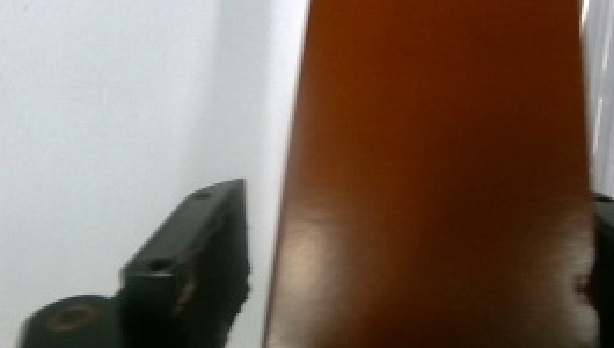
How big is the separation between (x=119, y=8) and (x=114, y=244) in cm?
9.2

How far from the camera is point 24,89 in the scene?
204mm

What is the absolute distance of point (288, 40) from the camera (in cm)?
19.4

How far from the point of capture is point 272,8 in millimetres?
194

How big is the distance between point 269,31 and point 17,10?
96 millimetres

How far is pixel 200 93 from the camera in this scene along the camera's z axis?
19.9 cm

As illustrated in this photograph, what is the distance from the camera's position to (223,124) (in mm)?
199

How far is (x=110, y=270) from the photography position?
0.208 metres

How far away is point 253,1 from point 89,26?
0.063 metres

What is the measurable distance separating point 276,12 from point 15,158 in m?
0.118

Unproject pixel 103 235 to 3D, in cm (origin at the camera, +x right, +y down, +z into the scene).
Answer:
(-8.1, 2.5, 20.7)

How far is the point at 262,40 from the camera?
0.640ft

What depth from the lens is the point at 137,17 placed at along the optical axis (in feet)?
0.649

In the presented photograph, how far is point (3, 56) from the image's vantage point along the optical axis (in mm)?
203

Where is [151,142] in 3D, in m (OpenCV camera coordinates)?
(-0.060, -0.012, 0.202)

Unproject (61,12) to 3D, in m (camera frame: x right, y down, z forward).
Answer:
(-0.092, -0.061, 0.200)

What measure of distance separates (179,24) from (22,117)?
7.2 cm

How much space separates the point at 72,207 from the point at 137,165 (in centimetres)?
3.2
